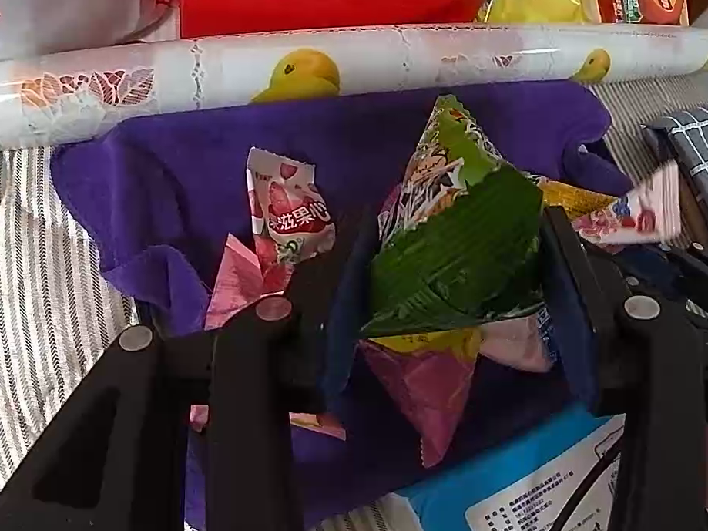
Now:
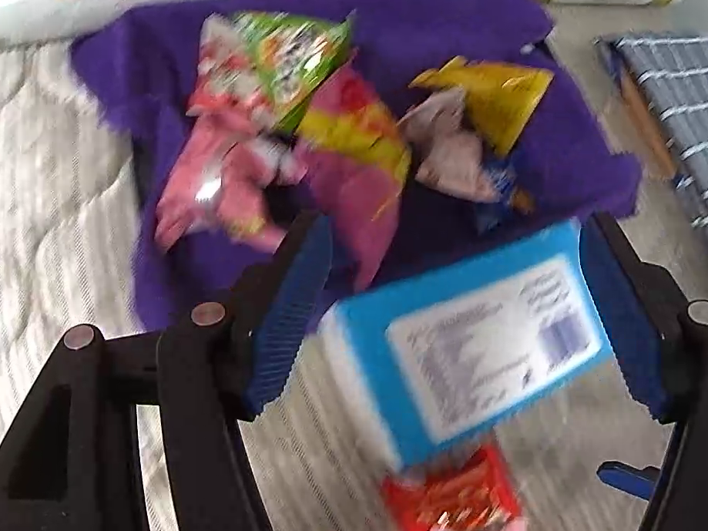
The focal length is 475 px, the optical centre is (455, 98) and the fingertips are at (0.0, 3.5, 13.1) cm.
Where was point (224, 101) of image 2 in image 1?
[249, 253]
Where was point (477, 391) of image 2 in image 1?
out of view
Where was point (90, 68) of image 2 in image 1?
[79, 192]
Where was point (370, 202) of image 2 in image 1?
[439, 382]
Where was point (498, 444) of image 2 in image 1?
out of view
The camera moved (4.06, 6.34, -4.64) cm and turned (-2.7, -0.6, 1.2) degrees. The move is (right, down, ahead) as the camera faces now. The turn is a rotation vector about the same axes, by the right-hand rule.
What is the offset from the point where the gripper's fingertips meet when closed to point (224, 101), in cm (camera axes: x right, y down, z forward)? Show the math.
Same point in image 1: (249, 253)
Lens distortion: too large to triangulate
Depth by eye ≈ 24.7 cm
Right of the camera ≈ -13.1 cm
Down from the camera ≈ 0.2 cm
Offset = (right, down, depth) - fingertips = (-13.1, 0.2, 24.7) - (0.0, 3.5, 13.1) = (-13.1, -3.3, 11.6) cm
Between the fingers? no
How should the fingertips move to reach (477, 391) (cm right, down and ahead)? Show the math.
Same point in image 1: out of view, so can't triangulate
Depth by eye ≈ 19.8 cm
Right of the camera ≈ 1.1 cm
Down from the camera ≈ 14.2 cm
Offset = (right, down, depth) - fingertips = (1.1, 14.2, 19.8) - (0.0, 3.5, 13.1) = (1.1, 10.7, 6.7) cm
Between the fingers? no
